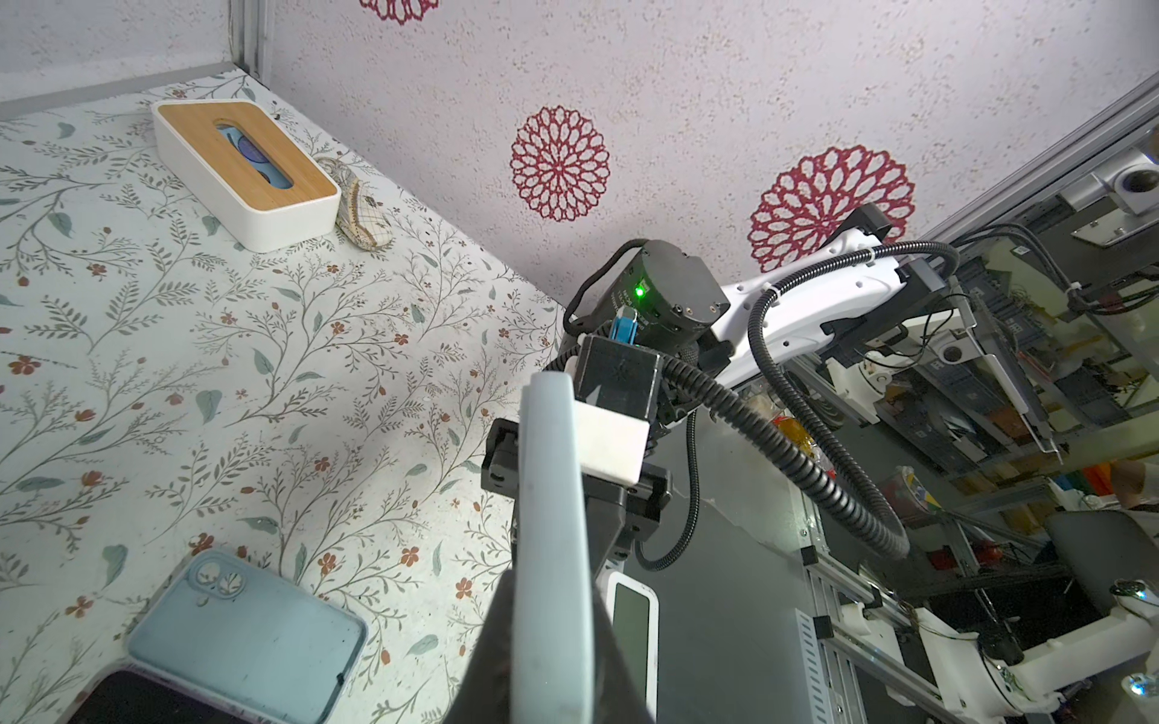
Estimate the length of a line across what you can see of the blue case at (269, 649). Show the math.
Actual span ≈ 15.1 cm
Opposite edges: (161, 598), (343, 685)
Span in the image = √((343 - 161)² + (685 - 598)²) = 202 px
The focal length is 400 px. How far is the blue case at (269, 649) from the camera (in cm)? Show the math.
Distance = focal length · actual span / span in the image = 400 · 15.1 / 202 = 29.9 cm
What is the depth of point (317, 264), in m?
0.532
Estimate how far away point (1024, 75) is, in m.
0.481
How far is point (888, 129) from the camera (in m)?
0.540
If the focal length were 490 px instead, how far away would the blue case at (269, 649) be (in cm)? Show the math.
Distance = focal length · actual span / span in the image = 490 · 15.1 / 202 = 36.6 cm
